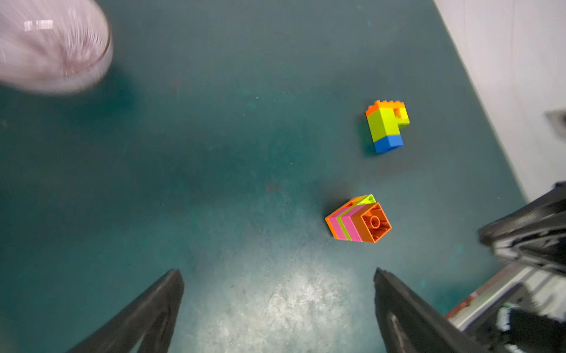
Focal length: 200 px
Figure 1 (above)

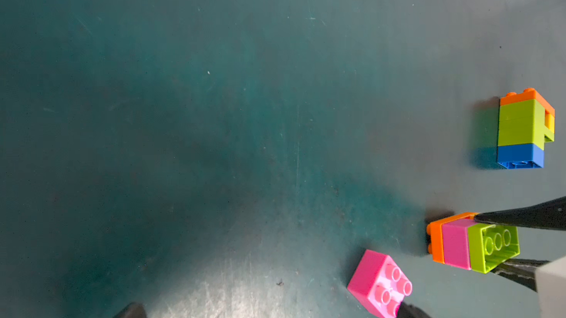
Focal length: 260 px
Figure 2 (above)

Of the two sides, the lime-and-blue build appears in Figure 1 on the right.
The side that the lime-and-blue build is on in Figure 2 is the right.
